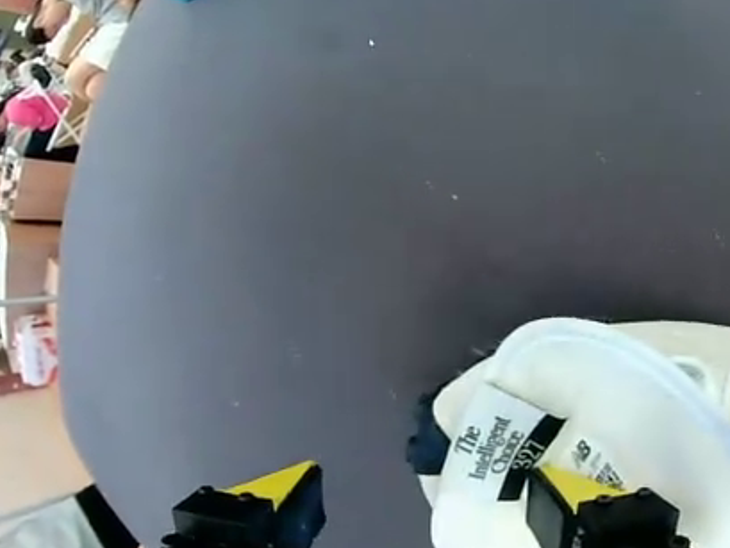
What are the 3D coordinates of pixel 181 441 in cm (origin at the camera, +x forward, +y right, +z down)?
(25.3, -15.1, 12.4)

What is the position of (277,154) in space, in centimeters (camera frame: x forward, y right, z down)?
(20.2, -5.0, -6.7)

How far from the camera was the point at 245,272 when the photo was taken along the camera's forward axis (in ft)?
0.69

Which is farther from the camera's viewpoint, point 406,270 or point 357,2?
point 357,2

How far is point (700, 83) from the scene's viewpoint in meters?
0.10

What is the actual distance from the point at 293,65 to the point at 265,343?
6.45 inches

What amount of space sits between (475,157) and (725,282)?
0.376ft

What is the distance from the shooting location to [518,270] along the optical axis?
137 mm

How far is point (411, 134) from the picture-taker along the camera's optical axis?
0.16 m

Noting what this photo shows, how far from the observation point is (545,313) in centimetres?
13.1

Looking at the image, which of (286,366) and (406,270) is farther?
(286,366)

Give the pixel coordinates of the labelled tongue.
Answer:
(489, 445)

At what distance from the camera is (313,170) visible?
18.8cm

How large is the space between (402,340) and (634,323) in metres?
0.10

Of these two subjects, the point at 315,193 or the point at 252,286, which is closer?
the point at 315,193

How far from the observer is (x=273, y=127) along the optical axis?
205 millimetres

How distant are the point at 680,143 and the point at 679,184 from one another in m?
0.02

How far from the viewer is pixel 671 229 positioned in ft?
0.35
